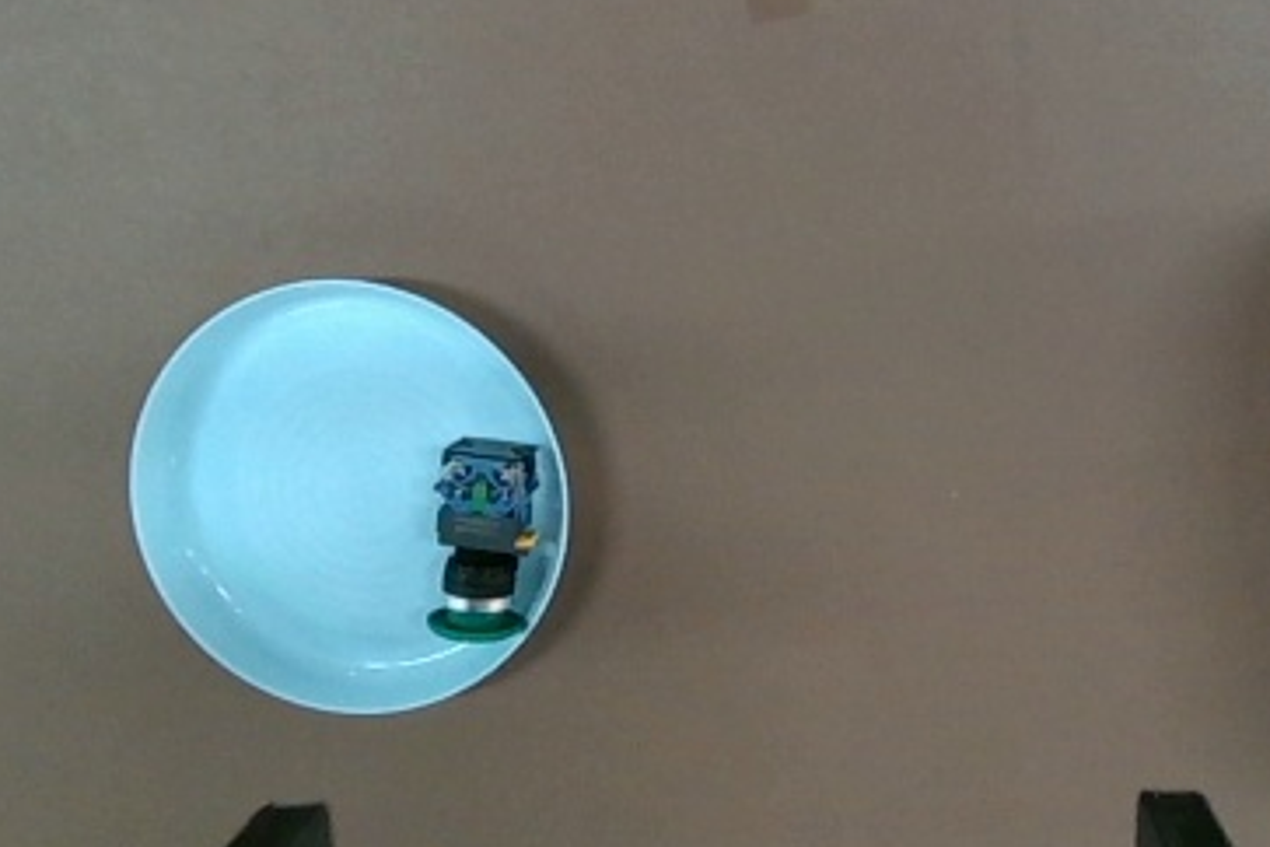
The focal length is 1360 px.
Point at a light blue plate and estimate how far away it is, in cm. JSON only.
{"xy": [295, 432], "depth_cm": 57.1}
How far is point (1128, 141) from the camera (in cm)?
53.7
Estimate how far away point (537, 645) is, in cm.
58.1
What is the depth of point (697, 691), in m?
0.579
